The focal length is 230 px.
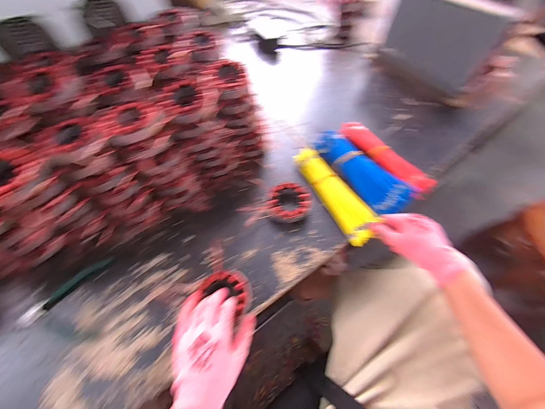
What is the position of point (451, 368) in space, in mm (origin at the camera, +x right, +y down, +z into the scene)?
(295, 270, 385)

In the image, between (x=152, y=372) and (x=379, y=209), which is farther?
(x=379, y=209)

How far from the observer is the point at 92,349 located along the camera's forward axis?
36.9cm

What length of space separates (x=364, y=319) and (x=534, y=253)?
2.002ft

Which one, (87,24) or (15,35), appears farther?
(87,24)

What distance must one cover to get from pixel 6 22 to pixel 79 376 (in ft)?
2.10

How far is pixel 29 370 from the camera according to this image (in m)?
0.37

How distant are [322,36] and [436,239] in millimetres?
840

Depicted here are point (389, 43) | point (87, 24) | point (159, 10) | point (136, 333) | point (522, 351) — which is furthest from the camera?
point (389, 43)

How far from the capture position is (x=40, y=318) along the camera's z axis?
1.282 feet

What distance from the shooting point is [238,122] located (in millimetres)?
468

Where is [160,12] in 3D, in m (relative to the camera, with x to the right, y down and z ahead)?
(-0.270, -0.464, 0.567)

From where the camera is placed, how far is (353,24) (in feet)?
2.77

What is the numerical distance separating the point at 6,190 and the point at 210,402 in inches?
15.30

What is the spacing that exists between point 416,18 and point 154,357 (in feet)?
3.56

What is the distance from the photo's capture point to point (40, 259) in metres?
0.41

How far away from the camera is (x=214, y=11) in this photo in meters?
0.85

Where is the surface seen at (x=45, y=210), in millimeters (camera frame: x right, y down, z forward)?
(-342, 9, 352)

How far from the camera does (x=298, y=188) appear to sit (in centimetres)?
49.9

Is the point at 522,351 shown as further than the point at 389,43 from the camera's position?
No

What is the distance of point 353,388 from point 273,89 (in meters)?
0.89

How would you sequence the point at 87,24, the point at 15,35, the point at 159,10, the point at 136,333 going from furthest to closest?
the point at 159,10 > the point at 87,24 > the point at 15,35 > the point at 136,333

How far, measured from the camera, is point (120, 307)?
40.3cm
